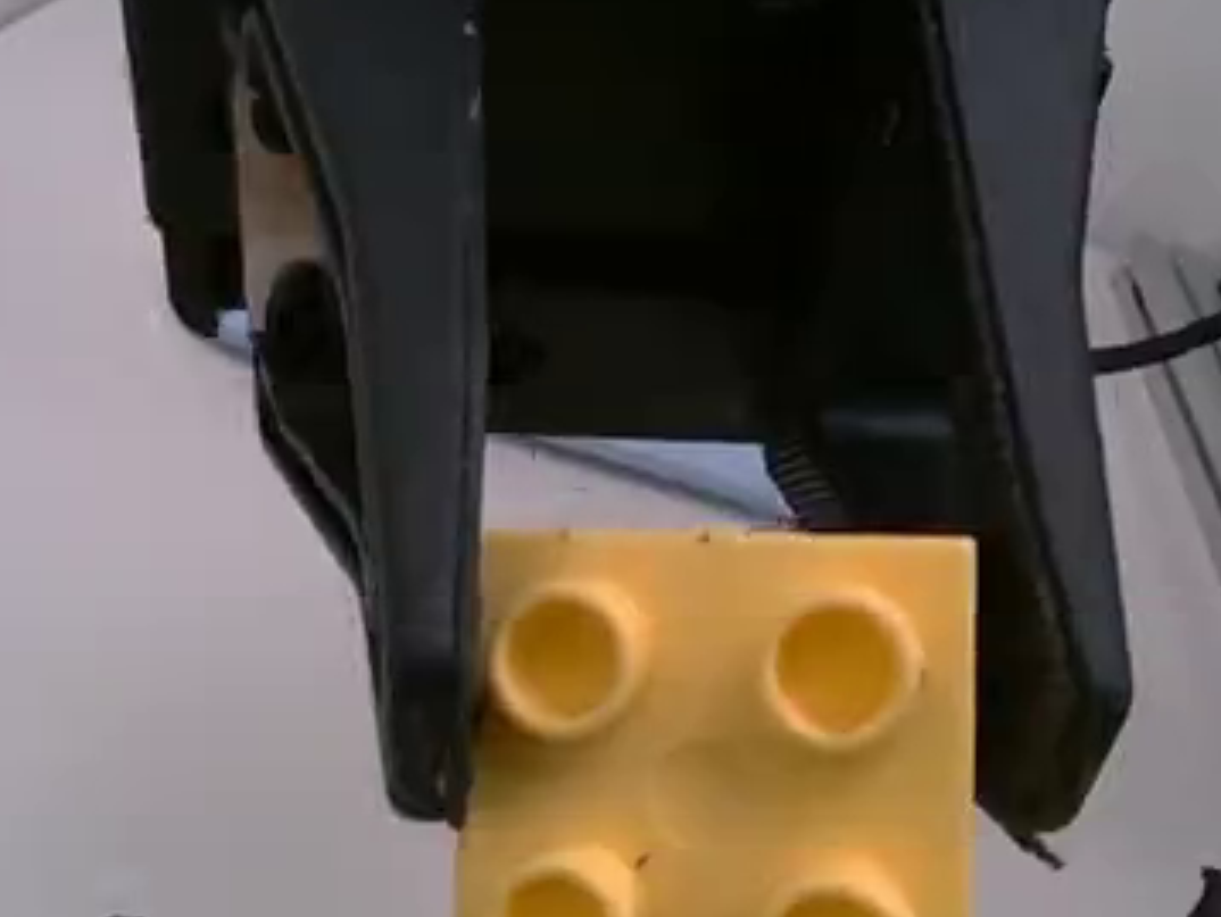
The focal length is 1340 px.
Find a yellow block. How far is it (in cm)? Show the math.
Position in the image: (714, 847)
Opposite edges: (457, 875), (965, 887)
Apparent span = √((965 − 457)² + (887 − 875)²) = 508 px
True span ≈ 3.0 cm
Distance = focal length × true span / apparent span = 1340 × 3.0 / 508 = 7.9 cm
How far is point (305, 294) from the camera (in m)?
0.13
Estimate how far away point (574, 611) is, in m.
0.08
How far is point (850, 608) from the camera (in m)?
0.08
